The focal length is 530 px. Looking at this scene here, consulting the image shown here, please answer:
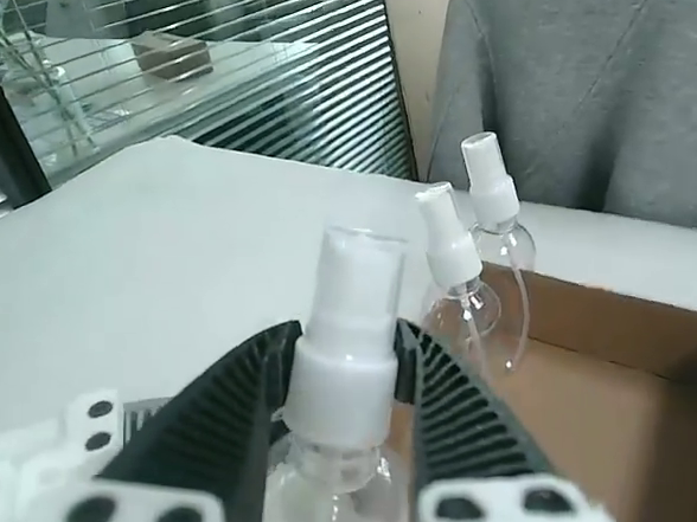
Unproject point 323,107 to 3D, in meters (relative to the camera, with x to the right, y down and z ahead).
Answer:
(-0.051, -0.311, 1.078)

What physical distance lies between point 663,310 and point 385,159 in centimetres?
102.3

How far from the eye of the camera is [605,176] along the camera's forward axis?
47.5 centimetres

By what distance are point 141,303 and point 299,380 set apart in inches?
14.31

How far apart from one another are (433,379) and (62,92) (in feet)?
2.451

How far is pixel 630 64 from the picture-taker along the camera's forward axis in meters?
0.404

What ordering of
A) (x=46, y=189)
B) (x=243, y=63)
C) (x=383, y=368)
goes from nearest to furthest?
1. (x=383, y=368)
2. (x=46, y=189)
3. (x=243, y=63)

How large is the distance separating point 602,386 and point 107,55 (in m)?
0.731

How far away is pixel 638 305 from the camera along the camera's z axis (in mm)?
290

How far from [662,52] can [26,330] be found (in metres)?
0.535

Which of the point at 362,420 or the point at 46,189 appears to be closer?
the point at 362,420

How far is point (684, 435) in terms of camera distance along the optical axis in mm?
272

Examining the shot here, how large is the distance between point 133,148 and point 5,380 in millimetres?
446

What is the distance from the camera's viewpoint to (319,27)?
102.1 cm

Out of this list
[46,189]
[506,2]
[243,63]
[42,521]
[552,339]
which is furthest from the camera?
[243,63]

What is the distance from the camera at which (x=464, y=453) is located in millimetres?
87

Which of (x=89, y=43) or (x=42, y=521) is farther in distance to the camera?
(x=89, y=43)

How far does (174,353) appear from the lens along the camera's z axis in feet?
1.289

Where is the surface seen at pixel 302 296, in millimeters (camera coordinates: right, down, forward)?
(-36, 28, 424)

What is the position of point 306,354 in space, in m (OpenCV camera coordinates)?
(-0.010, 0.022, 0.123)

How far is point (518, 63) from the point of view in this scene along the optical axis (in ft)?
1.550

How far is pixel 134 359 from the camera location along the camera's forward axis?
39.4 centimetres
